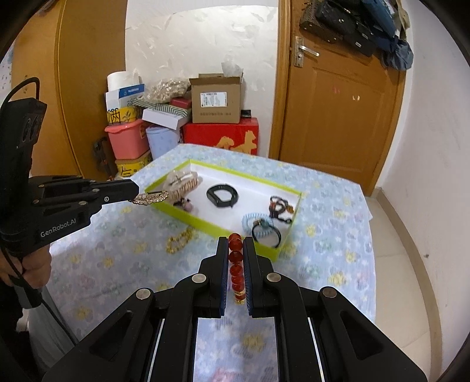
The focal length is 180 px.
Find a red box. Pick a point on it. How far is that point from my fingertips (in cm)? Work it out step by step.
Where the fingertips would meet: at (235, 247), depth ≈ 12.9 cm
Red box: at (223, 135), depth ≈ 89.1 cm
Forward = object depth - fingertip depth = 89.1 - 12.9 = 76.2 cm
Right of the fingertips ≈ -5.7 cm
Down from the fingertips ≈ -35.7 cm
Total distance = sqrt(forward^2 + right^2 + down^2) = sqrt(76.2^2 + (-5.7)^2 + (-35.7)^2) = 84.3 cm
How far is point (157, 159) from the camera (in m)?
0.505
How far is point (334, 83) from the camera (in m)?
0.747
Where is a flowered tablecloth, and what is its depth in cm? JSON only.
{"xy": [332, 235], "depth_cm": 29.1}
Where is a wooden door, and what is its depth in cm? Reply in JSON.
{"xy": [337, 117], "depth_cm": 87.5}
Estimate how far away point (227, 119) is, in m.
0.852
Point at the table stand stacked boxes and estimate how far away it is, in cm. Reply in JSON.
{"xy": [217, 100], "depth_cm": 79.2}
